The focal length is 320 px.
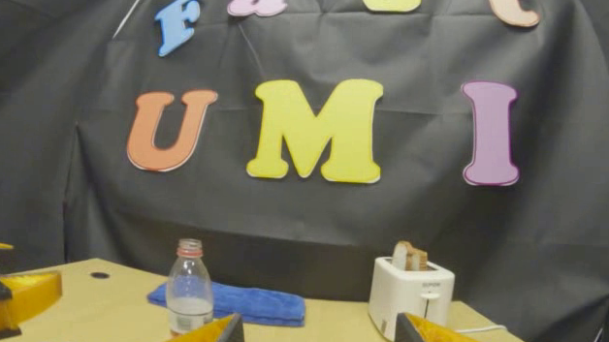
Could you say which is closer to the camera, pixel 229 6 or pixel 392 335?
pixel 392 335

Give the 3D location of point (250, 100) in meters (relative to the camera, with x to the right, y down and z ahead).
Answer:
(-0.163, -0.242, 0.914)

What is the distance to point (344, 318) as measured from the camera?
641 millimetres

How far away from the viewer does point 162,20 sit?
117.3 cm

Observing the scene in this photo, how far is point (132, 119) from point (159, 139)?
20.0 cm

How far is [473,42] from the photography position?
28.96 inches

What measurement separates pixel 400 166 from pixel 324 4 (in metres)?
0.693

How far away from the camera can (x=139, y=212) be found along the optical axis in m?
0.927

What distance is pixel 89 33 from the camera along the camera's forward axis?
109.4cm

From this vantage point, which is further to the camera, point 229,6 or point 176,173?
point 229,6

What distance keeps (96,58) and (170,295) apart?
1.398 m

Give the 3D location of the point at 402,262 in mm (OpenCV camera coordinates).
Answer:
(201, 212, 595)

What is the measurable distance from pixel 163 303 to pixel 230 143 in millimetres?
532

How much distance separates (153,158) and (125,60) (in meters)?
0.625

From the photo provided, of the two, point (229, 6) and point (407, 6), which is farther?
point (229, 6)

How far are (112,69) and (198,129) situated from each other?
695 mm

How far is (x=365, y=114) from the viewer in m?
0.801

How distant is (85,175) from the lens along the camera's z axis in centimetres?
106.4

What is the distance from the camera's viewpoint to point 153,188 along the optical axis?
932 millimetres

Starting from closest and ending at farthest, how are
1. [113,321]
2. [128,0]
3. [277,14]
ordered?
1. [113,321]
2. [277,14]
3. [128,0]

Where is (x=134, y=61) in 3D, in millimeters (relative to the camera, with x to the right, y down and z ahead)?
(-743, -542, 1138)

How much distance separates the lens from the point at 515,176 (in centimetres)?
63.0

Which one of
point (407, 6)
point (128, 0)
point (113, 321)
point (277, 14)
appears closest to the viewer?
point (113, 321)
